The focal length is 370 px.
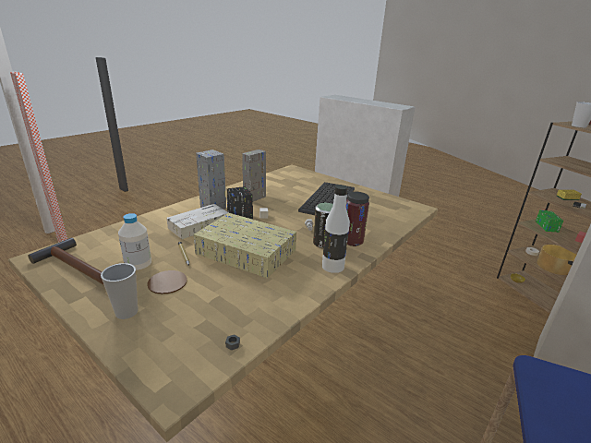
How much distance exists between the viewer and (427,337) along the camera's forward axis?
181.3 centimetres

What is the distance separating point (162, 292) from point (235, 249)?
0.665ft

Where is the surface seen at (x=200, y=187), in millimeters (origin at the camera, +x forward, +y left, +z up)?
(1253, 321, 114)

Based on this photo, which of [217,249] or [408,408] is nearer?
[217,249]

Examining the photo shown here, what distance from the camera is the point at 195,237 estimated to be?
99.9cm

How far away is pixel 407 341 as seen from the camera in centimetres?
177.9

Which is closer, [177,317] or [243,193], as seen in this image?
[177,317]

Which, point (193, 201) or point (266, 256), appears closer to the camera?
point (266, 256)

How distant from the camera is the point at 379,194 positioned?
1.482m

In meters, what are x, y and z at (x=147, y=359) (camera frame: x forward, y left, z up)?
(0.691, 0.278, -0.259)

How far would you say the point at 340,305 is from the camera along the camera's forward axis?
1997 mm

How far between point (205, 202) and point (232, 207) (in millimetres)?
137

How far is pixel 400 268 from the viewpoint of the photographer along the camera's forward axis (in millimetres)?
2355

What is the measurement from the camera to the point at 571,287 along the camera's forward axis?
53.71 inches

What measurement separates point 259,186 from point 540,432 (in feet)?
3.528

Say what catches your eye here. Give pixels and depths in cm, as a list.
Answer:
- box [246,244]: 96.3 cm
- cup [121,289]: 74.3 cm
- coaster [167,281]: 90.0 cm

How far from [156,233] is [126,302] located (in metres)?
0.382

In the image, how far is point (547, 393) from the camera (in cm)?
99.8
